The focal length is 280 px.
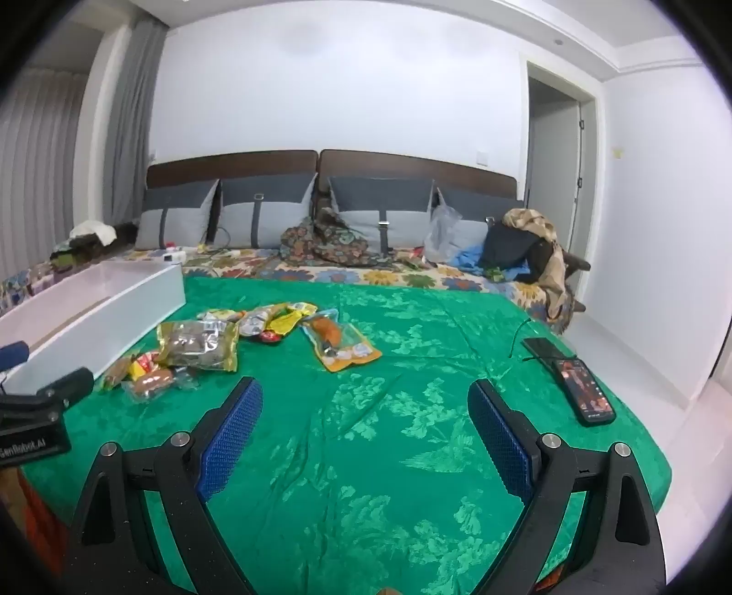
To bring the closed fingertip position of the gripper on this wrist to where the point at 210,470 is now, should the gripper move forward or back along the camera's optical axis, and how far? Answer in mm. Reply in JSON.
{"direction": "back", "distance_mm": 69}

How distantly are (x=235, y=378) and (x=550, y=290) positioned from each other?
1.316 meters

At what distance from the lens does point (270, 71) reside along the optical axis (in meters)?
1.313

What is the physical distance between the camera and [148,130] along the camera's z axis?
1348 mm

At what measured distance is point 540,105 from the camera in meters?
1.934

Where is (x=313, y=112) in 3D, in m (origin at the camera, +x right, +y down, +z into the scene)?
(-0.299, -1.177, 1.438)

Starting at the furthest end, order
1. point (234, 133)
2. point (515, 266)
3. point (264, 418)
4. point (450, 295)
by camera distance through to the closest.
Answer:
point (234, 133) → point (515, 266) → point (450, 295) → point (264, 418)

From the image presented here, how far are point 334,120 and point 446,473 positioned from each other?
5.878ft

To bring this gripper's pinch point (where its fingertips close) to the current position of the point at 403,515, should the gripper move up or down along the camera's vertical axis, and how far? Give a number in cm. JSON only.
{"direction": "down", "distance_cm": 15.5}

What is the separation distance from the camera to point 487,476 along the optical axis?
0.237 meters

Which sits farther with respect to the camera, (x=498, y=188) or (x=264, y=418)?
(x=498, y=188)

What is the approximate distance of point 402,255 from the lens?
132.3cm

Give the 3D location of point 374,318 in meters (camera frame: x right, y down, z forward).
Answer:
(0.026, 0.031, 0.583)

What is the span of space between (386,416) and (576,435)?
0.895 feet

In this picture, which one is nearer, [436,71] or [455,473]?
[455,473]

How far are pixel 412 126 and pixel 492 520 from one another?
1.846m

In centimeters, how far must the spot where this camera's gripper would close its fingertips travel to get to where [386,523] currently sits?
17.0

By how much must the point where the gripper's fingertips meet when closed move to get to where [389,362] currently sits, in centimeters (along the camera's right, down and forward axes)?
(4.2, 5.6, 30.8)

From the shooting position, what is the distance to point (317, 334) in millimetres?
490

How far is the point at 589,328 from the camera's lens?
170.6 cm

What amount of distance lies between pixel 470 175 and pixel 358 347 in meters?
1.543

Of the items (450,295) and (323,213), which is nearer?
(450,295)

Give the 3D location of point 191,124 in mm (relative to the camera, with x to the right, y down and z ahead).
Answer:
(-1175, -1237, 1397)

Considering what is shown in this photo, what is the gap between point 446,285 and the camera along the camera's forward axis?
1078mm

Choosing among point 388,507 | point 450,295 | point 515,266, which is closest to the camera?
point 388,507

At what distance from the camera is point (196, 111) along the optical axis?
1.367 metres

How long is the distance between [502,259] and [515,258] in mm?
74
